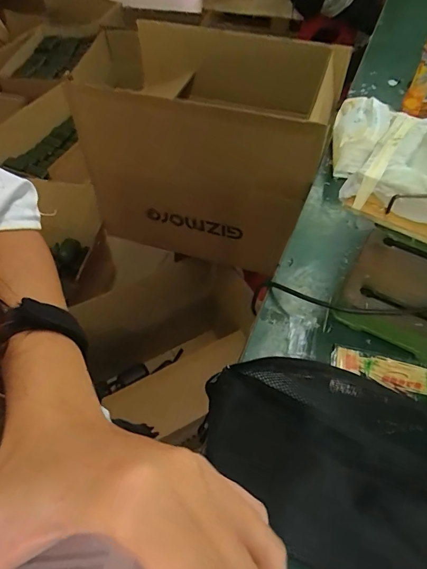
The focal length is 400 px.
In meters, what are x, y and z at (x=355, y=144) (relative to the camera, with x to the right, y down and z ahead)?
(0.251, -0.248, 0.703)

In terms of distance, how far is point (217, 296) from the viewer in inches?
46.53

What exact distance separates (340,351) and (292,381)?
87mm

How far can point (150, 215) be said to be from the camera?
0.941 m

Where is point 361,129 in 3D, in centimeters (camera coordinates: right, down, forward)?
(27.1, -28.6, 72.8)

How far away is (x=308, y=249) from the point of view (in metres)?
0.654

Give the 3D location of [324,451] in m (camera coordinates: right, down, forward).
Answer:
(0.124, 0.187, 0.443)

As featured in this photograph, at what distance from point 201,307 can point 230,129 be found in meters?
0.613

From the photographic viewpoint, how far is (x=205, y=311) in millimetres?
1201

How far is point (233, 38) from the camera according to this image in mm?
852

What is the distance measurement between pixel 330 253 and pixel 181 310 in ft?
2.211

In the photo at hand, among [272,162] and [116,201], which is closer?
[272,162]

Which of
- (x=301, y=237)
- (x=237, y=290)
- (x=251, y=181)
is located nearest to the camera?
(x=301, y=237)

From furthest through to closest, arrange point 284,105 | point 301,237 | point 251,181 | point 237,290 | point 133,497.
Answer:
1. point 237,290
2. point 284,105
3. point 251,181
4. point 301,237
5. point 133,497

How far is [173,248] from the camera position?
0.994 metres

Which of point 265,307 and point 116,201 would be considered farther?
point 116,201

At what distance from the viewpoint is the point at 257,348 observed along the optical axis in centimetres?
54.8

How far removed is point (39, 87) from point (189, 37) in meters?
0.855

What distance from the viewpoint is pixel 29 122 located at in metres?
1.550

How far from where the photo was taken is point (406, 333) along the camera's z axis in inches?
20.59

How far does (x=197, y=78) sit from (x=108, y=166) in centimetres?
33.2

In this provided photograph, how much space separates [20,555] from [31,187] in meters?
0.255

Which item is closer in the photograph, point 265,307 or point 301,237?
point 265,307
